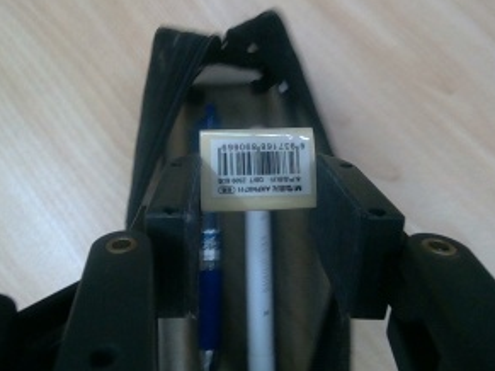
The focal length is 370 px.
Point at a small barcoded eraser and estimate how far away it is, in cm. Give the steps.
Position in the image: (257, 160)
Opposite edges: (256, 130), (259, 208)
Size in pixels = √((259 - 256)² + (208 - 130)²) = 78 px
Actual size ≈ 2.1 cm
Distance from the camera = focal length · actual size / size in pixels = 370 · 2.1 / 78 = 10.0 cm
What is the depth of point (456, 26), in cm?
23.4
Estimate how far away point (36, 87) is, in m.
0.23
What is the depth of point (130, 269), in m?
0.06
